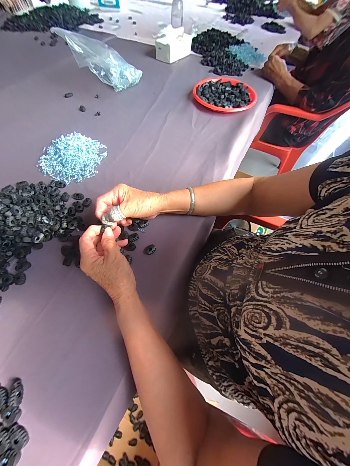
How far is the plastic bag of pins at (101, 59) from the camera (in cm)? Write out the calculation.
Endpoints: (51, 28), (136, 84)
Physical size: about 36.2 cm
Size in the image = sqrt((136 - 51)^2 + (84 - 28)^2) = 102 px
Focal length: about 160 px
Depth = focal length * physical size / size in the image = 160 * 36.2 / 102 = 56.8 cm
